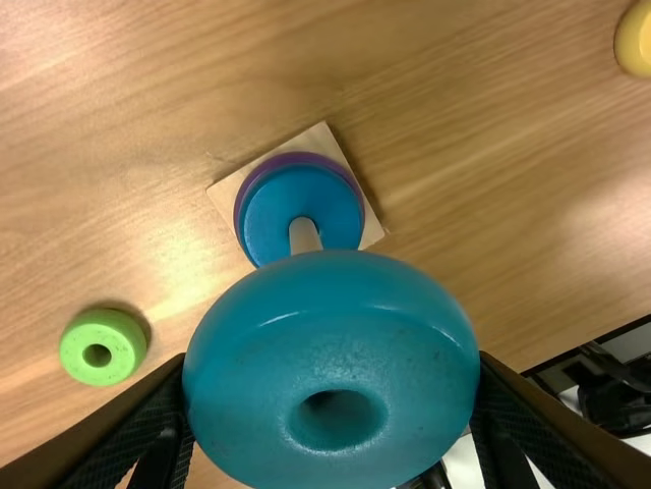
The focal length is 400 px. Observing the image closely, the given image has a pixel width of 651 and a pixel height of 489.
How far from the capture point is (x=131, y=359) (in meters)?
0.264

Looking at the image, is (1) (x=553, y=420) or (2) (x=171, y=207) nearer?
(1) (x=553, y=420)

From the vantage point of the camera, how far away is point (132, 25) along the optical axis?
226 millimetres

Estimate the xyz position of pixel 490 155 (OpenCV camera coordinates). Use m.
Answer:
(0.112, -0.061, 0.275)

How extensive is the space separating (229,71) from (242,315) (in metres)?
0.210

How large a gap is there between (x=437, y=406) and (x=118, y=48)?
0.253m

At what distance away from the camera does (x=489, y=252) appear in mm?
297

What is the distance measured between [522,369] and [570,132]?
192 mm

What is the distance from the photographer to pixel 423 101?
259 millimetres

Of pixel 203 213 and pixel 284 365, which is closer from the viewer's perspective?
pixel 284 365

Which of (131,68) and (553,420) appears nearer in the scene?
(553,420)

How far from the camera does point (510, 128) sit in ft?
0.891

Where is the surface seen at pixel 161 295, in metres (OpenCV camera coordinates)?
(-0.116, 0.037, 0.275)

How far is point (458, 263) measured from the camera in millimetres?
296

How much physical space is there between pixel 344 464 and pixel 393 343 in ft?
0.100

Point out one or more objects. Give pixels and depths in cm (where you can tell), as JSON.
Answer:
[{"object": "peg", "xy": [303, 237], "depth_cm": 18.6}, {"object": "light blue ring", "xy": [331, 351]}]

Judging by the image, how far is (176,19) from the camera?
0.228 meters

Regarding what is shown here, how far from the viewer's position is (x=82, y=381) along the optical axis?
265 millimetres
